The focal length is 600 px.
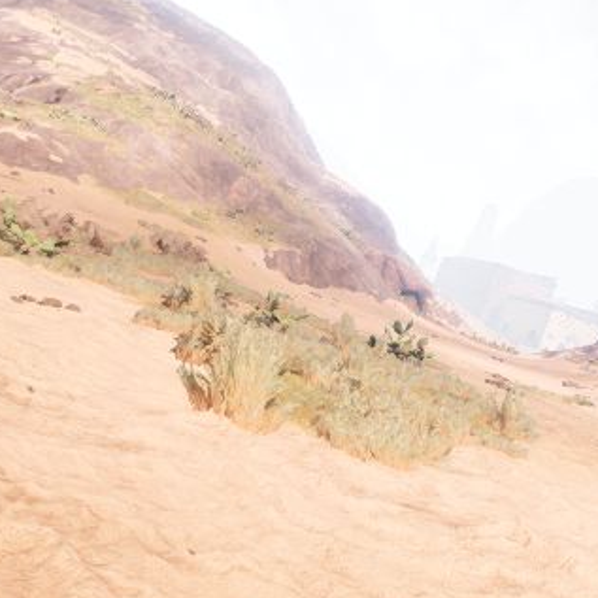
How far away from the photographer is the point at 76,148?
798 inches

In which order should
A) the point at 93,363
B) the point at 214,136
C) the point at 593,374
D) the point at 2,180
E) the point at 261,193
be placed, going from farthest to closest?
1. the point at 214,136
2. the point at 261,193
3. the point at 593,374
4. the point at 2,180
5. the point at 93,363

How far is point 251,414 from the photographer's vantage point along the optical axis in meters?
2.88

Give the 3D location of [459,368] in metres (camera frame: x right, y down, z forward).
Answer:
(3.00, 1.30, 10.90)

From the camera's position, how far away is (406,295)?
36017mm

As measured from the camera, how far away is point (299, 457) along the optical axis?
8.66 feet

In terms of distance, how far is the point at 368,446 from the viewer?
3070 mm

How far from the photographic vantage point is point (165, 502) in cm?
186

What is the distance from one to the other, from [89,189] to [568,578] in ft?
61.4

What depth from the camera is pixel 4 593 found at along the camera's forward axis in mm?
1219

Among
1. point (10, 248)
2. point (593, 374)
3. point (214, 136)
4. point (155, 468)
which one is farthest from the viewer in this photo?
point (214, 136)

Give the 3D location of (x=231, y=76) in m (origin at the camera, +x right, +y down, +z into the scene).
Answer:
(-6.48, -22.16, 61.88)

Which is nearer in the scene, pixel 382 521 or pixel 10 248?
pixel 382 521

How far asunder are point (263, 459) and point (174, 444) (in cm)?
37

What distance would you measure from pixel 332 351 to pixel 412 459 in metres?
2.95

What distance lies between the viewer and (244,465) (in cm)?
229

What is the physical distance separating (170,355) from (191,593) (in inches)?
103

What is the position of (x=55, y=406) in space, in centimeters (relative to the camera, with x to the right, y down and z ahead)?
(-91, 41, 237)

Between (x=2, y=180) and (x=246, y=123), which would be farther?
(x=246, y=123)

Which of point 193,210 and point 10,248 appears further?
point 193,210

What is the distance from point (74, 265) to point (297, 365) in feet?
9.97

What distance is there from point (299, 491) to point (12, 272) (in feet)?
12.5

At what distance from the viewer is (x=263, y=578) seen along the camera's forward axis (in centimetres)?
155
